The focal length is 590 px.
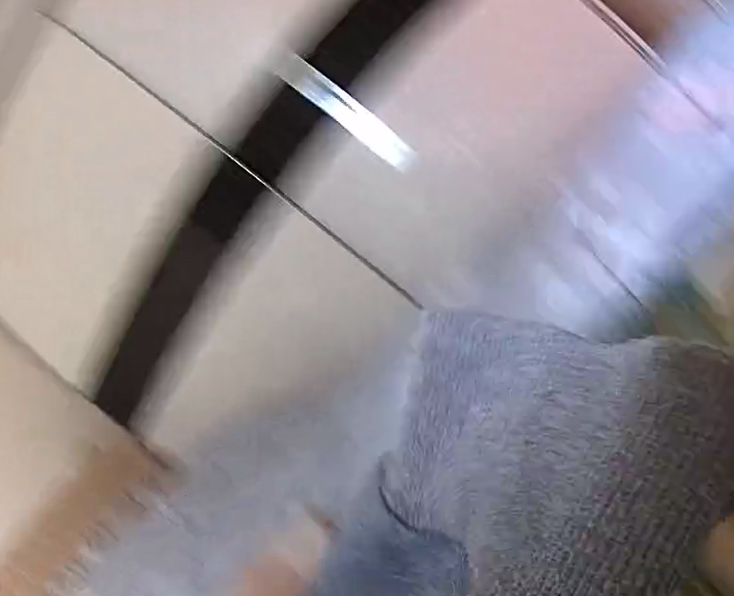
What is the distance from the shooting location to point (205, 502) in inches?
42.72

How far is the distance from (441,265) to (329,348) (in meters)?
0.443

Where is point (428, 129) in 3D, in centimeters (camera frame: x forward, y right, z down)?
(166.9, 15.5, -49.4)

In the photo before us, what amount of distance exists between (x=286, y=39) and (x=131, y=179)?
0.649 m

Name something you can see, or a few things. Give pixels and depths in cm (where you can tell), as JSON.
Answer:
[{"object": "grey garment", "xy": [593, 495]}, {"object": "wardrobe", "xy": [250, 152], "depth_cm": 175.0}]

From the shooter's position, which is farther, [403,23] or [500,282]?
[403,23]

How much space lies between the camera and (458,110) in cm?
164.3

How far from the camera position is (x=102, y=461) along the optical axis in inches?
71.49

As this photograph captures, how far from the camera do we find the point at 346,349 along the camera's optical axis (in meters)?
1.869

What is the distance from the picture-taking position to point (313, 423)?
3.921 ft

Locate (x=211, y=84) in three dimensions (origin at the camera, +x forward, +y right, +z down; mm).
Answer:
(1709, -510, -674)

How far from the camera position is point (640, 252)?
1.552 ft

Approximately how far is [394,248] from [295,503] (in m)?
1.014

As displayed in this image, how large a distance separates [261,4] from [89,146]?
71.3 cm

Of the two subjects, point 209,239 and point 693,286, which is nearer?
point 693,286

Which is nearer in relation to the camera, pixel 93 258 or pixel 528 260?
pixel 528 260

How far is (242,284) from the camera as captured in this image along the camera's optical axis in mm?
1858

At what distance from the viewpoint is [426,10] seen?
5.167ft
